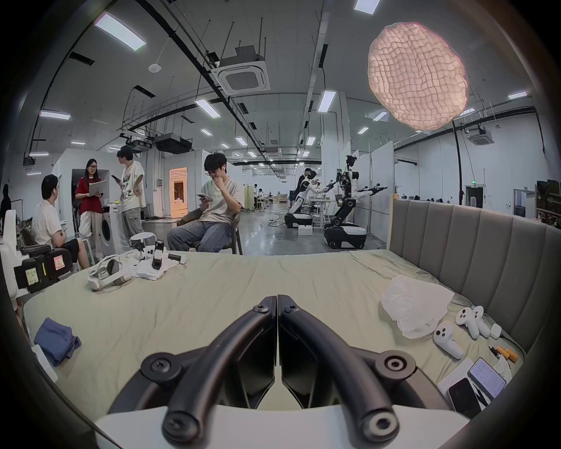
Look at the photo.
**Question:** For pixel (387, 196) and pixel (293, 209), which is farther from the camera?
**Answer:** It would be pixel (293, 209).

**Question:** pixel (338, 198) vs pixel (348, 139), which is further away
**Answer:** Pixel (348, 139) is further.

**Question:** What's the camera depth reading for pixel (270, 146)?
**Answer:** I'd say 24.8 ft.

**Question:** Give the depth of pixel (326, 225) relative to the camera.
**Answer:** Pixel (326, 225) sits about 9.3 ft away.

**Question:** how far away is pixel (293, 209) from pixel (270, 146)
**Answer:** ~15.9 ft

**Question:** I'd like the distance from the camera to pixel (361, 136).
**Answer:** Looks like 20.5 ft.

